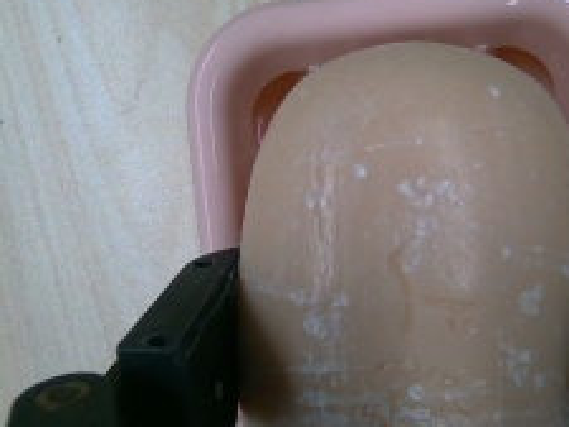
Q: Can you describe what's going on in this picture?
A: A close-up view shows a rounded, peach-tan object that looks like a bar of soap, with white flecks and scratches on its surface. It sits in a glossy pink dish on a pale wood-grain surface. A black gripper part reaches in from the lower left, right beside the bar.
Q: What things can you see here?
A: I can see a peach-tan bar that looks like soap, a pink dish, a pale wood-grain surface and part of a black gripper.
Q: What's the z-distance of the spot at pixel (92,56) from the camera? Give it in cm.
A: around 14.8 cm
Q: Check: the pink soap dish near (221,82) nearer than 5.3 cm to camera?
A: no
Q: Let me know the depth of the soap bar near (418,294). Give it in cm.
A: around 6.7 cm
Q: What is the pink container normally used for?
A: Holding a bar of soap.
